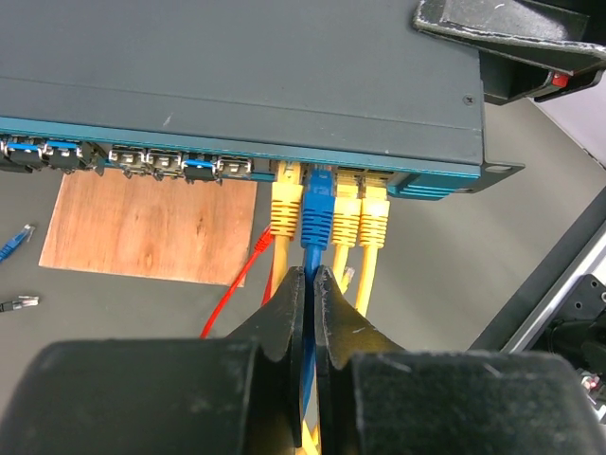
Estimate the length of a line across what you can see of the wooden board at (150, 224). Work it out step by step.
True size ≈ 22.2 cm
Edge pixels: (53, 215), (250, 234)
Apparent size = √((250 - 53)² + (234 - 215)²) = 198 px
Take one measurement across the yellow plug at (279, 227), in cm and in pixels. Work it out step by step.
True size ≈ 1.1 cm
Edge pixels: (270, 227), (295, 229)
Apparent size = √((295 - 270)² + (229 - 227)²) = 25 px
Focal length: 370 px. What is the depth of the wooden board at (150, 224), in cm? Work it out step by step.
Depth = focal length · true size / apparent size = 370 · 22.2 / 198 = 41.5 cm
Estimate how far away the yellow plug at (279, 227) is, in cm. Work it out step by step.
Depth = focal length · true size / apparent size = 370 · 1.1 / 25 = 16.3 cm
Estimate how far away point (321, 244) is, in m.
0.147
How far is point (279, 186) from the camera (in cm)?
15.8
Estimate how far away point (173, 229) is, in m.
0.426
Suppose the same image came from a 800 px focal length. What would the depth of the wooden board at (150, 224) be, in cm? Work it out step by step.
Depth = focal length · true size / apparent size = 800 · 22.2 / 198 = 89.7 cm
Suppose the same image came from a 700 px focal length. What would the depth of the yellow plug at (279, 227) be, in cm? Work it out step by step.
Depth = focal length · true size / apparent size = 700 · 1.1 / 25 = 30.8 cm
